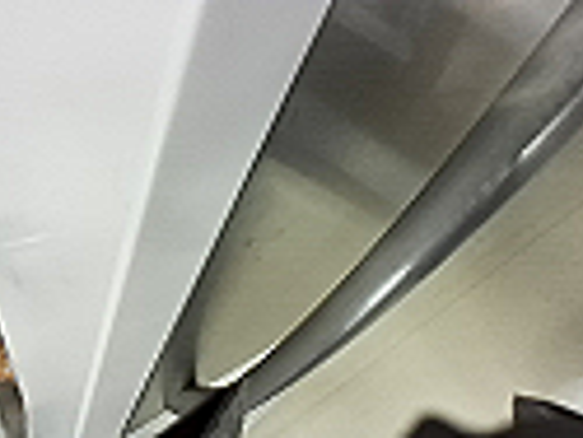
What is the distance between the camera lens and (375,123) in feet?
0.484

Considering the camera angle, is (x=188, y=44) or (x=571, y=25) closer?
(x=188, y=44)

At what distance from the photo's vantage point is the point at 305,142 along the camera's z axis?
13.9cm

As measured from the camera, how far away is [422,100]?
0.147 m

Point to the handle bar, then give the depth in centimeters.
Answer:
[482, 188], 16.4 centimeters

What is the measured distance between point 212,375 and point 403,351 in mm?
1001

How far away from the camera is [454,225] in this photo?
0.174 meters

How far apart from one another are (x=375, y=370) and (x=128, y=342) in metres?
1.208

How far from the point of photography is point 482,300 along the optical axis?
0.960 metres

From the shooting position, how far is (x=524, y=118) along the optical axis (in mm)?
152

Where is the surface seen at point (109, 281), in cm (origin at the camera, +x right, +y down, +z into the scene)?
(-6.9, 2.4, 16.3)

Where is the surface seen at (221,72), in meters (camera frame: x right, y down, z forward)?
(-0.017, -0.035, 0.102)

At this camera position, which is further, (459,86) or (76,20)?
(459,86)

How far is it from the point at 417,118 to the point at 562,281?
0.853 m

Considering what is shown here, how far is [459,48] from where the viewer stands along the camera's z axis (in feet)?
0.440

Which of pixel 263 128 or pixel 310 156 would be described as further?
pixel 310 156

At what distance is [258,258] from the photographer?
18.9cm
